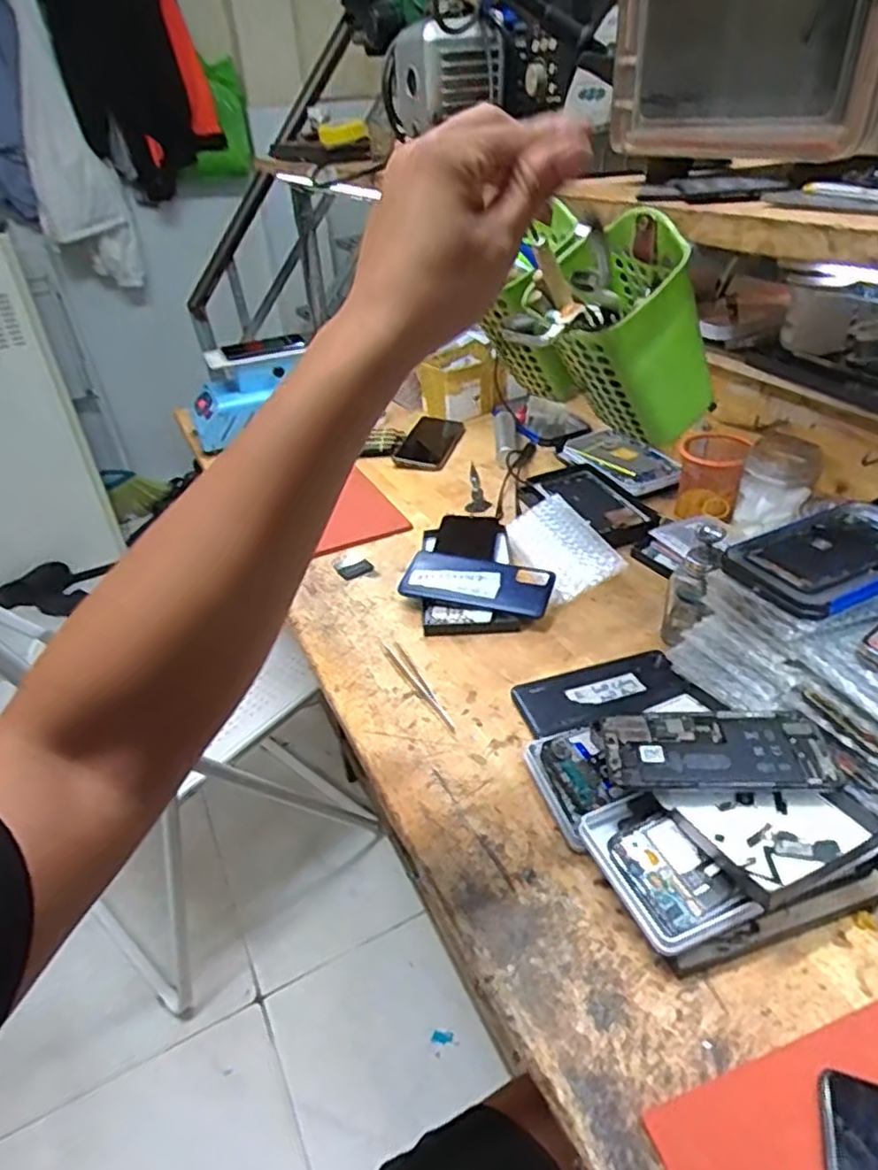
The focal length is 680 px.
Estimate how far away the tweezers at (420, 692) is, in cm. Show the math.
Edges: (388, 644), (453, 734)
Physical size across the view ≈ 10.7 cm
Size in the image = sqrt((453 - 388)^2 + (734 - 644)^2) = 111 px
Distance from the camera = focal length * physical size / size in the image = 680 * 10.7 / 111 = 65.5 cm
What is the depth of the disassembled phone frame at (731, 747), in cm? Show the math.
Edges: (602, 752), (829, 752)
Physical size across the view ≈ 16.9 cm
Size in the image = 829 - 602 = 227 px
Distance from the camera = focal length * physical size / size in the image = 680 * 16.9 / 227 = 50.6 cm
